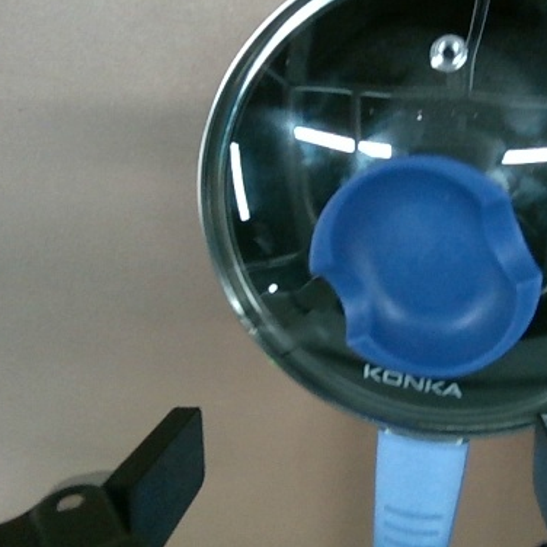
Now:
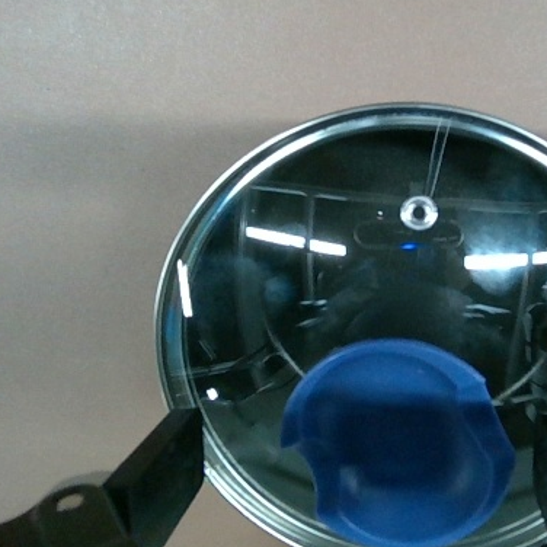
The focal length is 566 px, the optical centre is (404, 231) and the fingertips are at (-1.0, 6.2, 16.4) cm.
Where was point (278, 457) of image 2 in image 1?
[328, 339]
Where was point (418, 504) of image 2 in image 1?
[446, 330]
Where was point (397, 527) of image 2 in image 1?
[425, 352]
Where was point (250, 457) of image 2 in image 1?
[304, 341]
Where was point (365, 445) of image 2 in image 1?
[392, 271]
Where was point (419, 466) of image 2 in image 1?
[446, 292]
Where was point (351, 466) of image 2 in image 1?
[379, 294]
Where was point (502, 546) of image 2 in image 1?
[536, 411]
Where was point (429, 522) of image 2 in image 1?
[458, 348]
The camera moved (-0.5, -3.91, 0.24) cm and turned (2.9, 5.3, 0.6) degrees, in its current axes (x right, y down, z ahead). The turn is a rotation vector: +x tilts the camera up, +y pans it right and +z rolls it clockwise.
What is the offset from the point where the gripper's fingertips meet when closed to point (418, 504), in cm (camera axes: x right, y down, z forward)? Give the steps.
In image 1: (446, 330)
Lens distortion: small
With the camera's turn undone = (446, 330) rotated by (-2.9, -5.3, -0.6) degrees = (395, 359)
Parallax in y = 359 - 504 = -145 px
Pixels from centre = 359 - 231 = 128 px
Depth = (focal length × move down - pixels from centre × move ahead) / parallax = (566 × (-3.91) - 128 × 0.24) / (-145) = (-2213.06 - 30.72) / (-145) = -2243.78 / (-145) = 15.5 cm
Right of the camera = (x - centre x) × depth / focal length = (418 - 404) × 15.5 / 566 = 0.4 cm
Down from the camera = (y - centre y) × depth / focal length = (504 - 231) × 15.5 / 566 = 7.5 cm
Offset = (right, down, depth) - fingertips = (0.4, 7.5, 15.5) - (-1.0, 6.2, 16.4) = (1.4, 1.3, -0.9) cm
If I closed now, would that point be between the fingertips? maybe
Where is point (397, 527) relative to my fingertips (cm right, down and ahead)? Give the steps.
In image 1: (425, 352)
Lens distortion: small
With the camera's turn undone = (425, 352) rotated by (-2.9, -5.3, -0.6) degrees = (374, 382)
Parallax in y = 382 - 527 = -145 px
Pixels from centre = 382 - 231 = 151 px
Depth = (focal length × move down - pixels from centre × move ahead) / parallax = (566 × (-3.91) - 151 × 0.24) / (-145) = (-2213.06 - 36.24) / (-145) = -2249.3 / (-145) = 15.5 cm
Right of the camera = (x - centre x) × depth / focal length = (397 - 404) × 15.5 / 566 = -0.2 cm
Down from the camera = (y - centre y) × depth / focal length = (527 - 231) × 15.5 / 566 = 8.1 cm
Offset = (right, down, depth) - fingertips = (-0.2, 8.1, 15.5) - (-1.0, 6.2, 16.4) = (0.8, 1.9, -0.9) cm
If I closed now, would that point be between the fingertips? no
